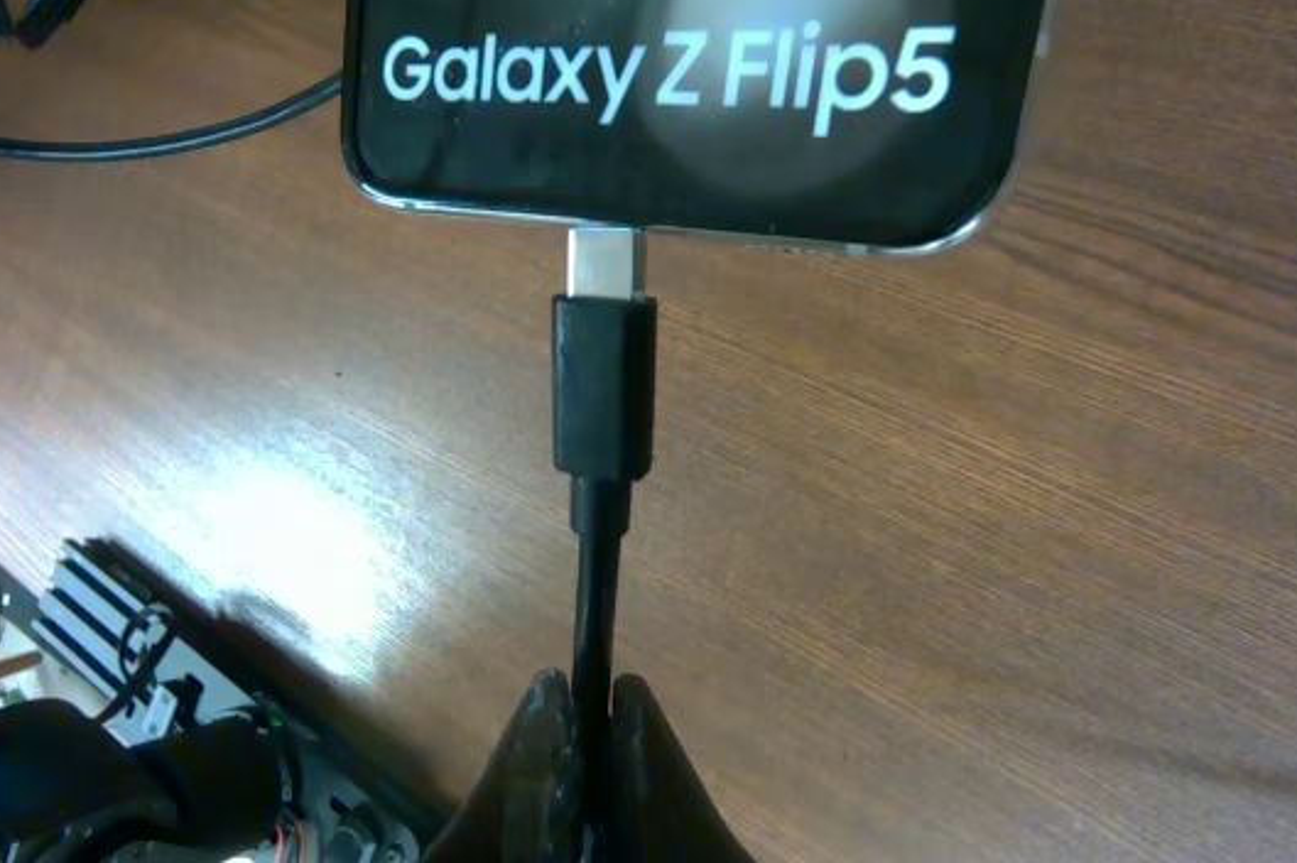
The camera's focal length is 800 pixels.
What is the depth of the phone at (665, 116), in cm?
7.7
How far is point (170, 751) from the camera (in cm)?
34.8
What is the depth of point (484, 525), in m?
0.388
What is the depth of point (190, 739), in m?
0.361
